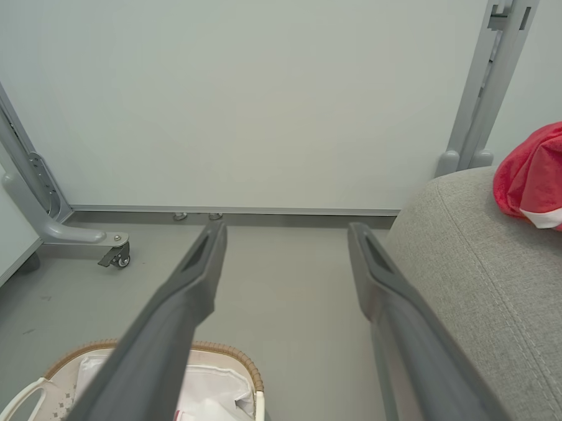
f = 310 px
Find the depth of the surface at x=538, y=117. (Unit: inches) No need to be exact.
about 23 in
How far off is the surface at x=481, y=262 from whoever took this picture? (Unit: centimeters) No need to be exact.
about 28 cm
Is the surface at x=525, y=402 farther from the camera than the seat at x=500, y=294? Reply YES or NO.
NO
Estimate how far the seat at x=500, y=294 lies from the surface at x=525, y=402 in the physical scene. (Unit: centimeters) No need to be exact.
about 8 cm
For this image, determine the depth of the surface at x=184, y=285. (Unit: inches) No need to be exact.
about 3 in
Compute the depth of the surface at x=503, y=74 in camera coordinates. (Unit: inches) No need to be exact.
about 22 in
